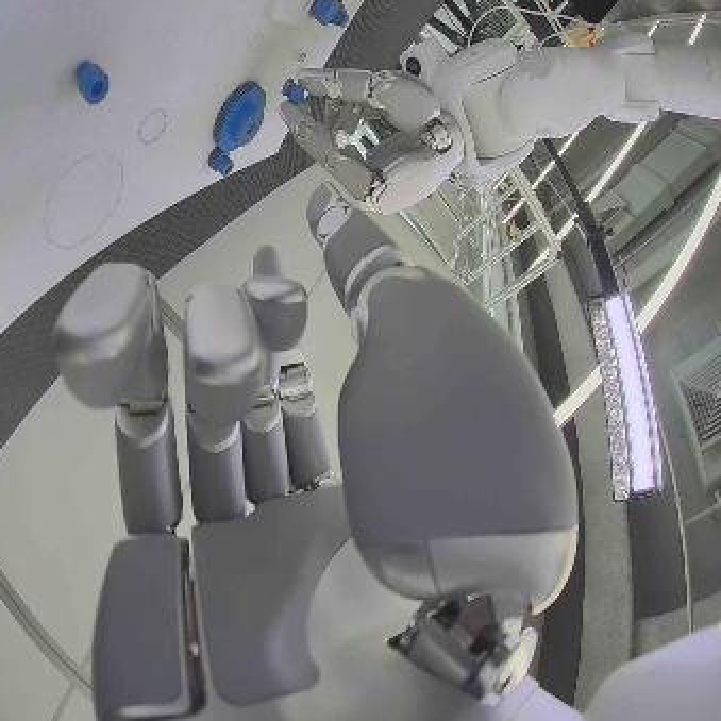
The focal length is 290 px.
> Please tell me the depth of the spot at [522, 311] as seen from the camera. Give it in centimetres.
266.2 centimetres
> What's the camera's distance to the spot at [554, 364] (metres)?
2.299 metres
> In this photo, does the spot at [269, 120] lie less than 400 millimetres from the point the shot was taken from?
yes
